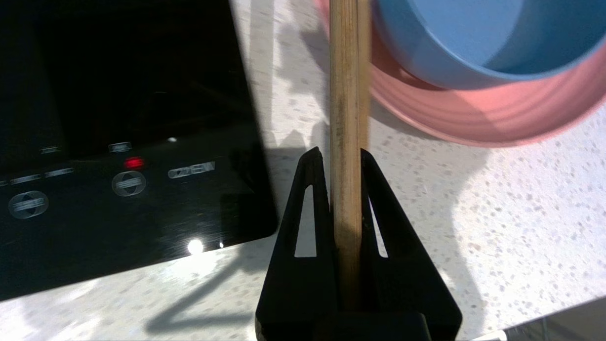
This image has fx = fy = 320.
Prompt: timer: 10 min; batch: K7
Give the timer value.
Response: 10 min

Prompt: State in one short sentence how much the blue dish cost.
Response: I can't tell from the photo how much the blue dish cost.

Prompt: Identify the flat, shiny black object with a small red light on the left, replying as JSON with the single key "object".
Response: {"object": "hob"}

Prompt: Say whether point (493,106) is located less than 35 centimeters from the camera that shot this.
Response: yes

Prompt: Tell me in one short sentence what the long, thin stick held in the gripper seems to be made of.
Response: The stick seems to be made of wood.

